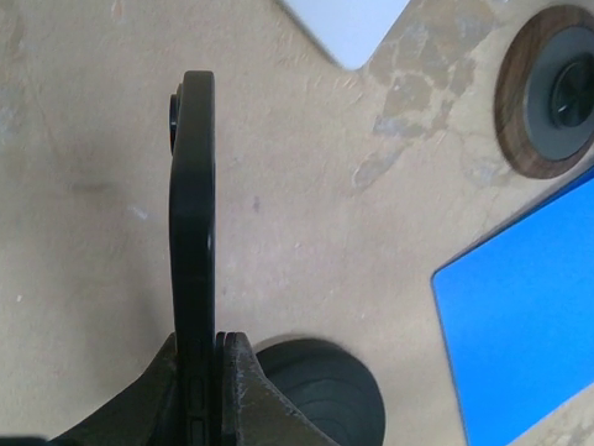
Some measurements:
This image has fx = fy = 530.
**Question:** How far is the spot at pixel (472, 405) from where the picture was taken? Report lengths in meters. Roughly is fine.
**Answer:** I'd say 0.34 m.

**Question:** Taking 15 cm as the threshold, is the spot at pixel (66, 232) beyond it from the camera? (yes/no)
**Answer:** Yes.

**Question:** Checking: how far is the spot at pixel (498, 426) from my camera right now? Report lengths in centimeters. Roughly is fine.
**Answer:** Estimated at 36 cm.

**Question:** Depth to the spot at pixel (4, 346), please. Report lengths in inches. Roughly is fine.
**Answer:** Roughly 7 in.

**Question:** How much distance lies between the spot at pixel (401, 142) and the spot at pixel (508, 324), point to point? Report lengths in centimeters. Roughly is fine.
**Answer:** Roughly 15 cm in a straight line.

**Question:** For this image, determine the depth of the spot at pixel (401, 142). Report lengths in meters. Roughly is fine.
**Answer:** It's roughly 0.27 m from the lens.

